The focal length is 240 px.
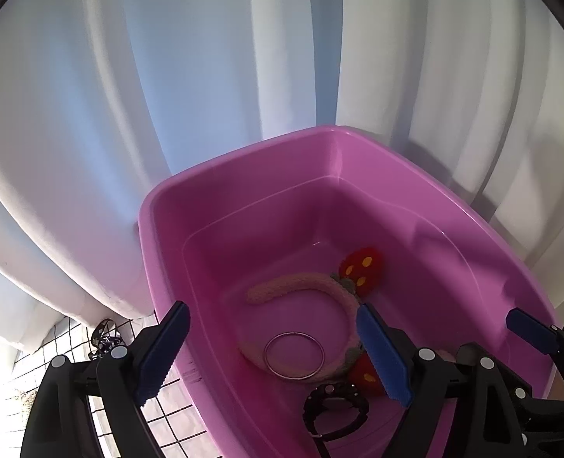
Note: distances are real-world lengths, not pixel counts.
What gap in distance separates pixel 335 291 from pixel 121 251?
0.882 feet

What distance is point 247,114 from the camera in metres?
0.254

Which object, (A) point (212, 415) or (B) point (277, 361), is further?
(B) point (277, 361)

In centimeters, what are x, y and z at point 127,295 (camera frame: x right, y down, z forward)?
(-19.5, 8.2, 24.7)

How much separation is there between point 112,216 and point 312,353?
28.7 centimetres

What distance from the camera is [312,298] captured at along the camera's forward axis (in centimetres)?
31.0

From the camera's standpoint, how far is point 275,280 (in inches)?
12.33

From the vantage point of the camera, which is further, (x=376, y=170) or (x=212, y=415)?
(x=376, y=170)

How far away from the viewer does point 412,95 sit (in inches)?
10.04

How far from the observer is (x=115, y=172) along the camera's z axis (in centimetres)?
20.9

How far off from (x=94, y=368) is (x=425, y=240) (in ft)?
0.929

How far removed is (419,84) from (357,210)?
0.688 feet

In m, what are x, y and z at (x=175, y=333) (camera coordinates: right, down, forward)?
(-0.048, 0.047, 0.092)

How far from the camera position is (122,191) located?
0.757ft

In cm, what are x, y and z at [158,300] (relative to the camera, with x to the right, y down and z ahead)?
(-7.2, 4.1, 12.1)

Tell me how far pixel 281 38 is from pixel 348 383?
350 mm

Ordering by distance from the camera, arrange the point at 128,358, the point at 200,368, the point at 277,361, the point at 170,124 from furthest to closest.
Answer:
the point at 277,361 → the point at 170,124 → the point at 200,368 → the point at 128,358

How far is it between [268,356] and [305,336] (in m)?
0.053

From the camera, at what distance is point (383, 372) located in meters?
0.078

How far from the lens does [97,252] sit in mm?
194

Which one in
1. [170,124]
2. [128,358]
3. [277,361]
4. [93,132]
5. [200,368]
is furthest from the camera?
[277,361]

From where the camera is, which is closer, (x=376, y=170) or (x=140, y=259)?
(x=376, y=170)

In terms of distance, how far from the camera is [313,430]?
17.9 centimetres
